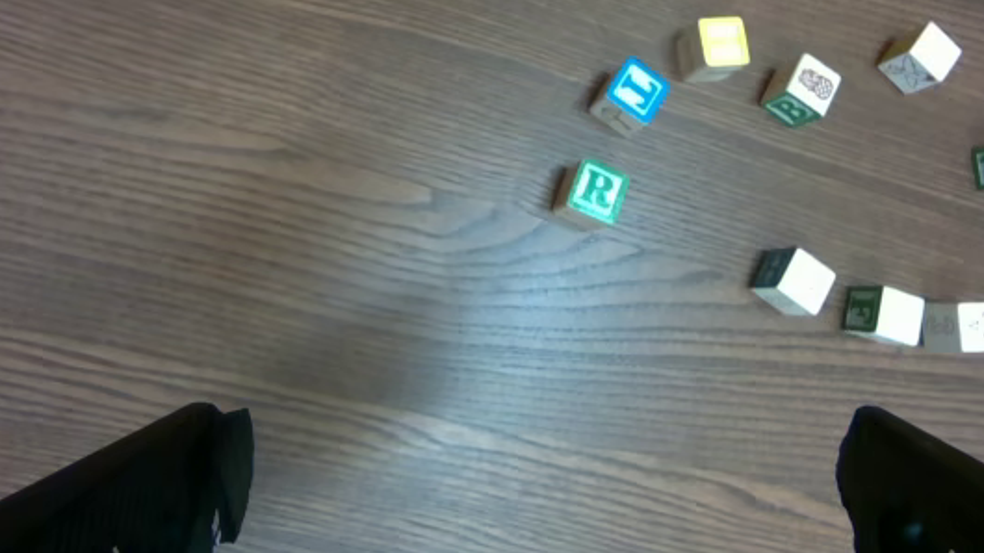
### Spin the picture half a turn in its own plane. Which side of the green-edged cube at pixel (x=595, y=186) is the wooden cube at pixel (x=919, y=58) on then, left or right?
left

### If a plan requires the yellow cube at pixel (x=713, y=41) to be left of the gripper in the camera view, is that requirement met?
no

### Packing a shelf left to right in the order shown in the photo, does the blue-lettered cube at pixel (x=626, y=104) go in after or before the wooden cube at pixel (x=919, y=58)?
before

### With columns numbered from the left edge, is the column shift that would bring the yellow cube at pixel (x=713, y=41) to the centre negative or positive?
negative

